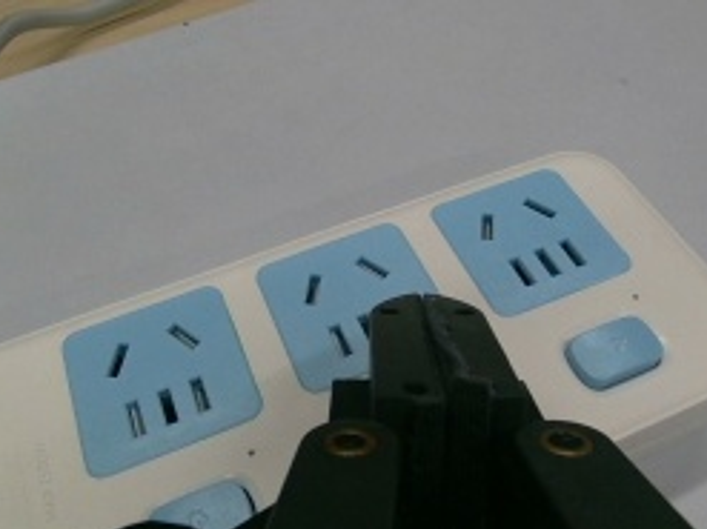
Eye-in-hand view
**Question:** Would the claim 'the blue button at (616, 350) sits to the left of the power strip from the camera's view' be a mistake?
**Answer:** yes

**Question:** If the power strip got shoved away from the blue button at (616, 350), would it move to the right from the camera's view?
**Answer:** no

